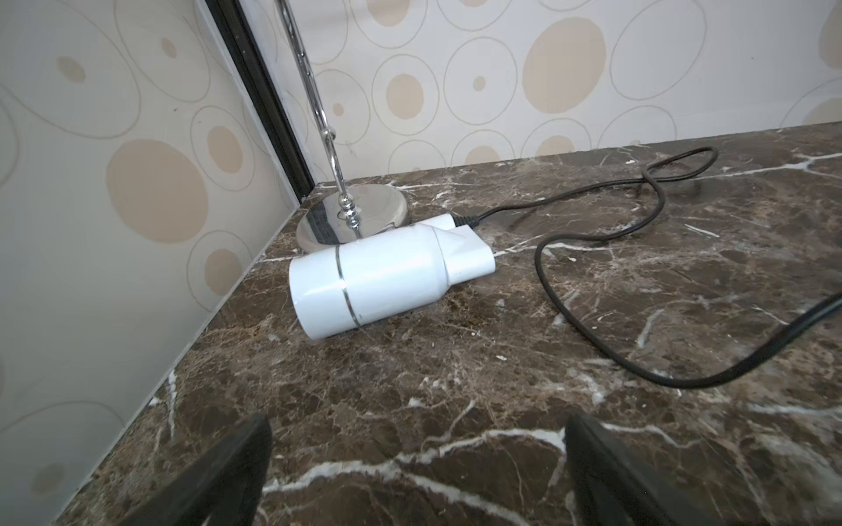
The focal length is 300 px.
How far must you still advance to be level with the white blow dryer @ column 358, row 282?

128 mm

Give the lateral move that would center the gripper on the white blow dryer.

44 mm left

